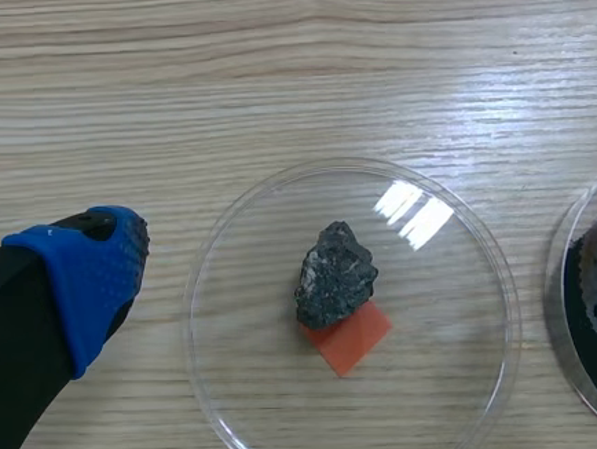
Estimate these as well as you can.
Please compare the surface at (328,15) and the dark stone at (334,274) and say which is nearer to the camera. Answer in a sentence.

Weighing the surface at (328,15) against the dark stone at (334,274) for camera distance, the nearer is the dark stone at (334,274).

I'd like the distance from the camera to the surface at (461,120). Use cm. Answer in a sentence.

The z-distance from the camera to the surface at (461,120) is 18 cm.

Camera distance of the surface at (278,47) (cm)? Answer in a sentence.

The depth of the surface at (278,47) is 18 cm.

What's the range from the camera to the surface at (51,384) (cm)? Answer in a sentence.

In camera coordinates, the surface at (51,384) has a depth of 9 cm.

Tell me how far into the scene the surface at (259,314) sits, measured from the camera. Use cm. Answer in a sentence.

Seen from the camera, the surface at (259,314) lies at a depth of 16 cm.

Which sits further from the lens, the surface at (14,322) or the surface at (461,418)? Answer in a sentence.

Out of the surface at (461,418) and the surface at (14,322), the one further from the camera is the surface at (461,418).

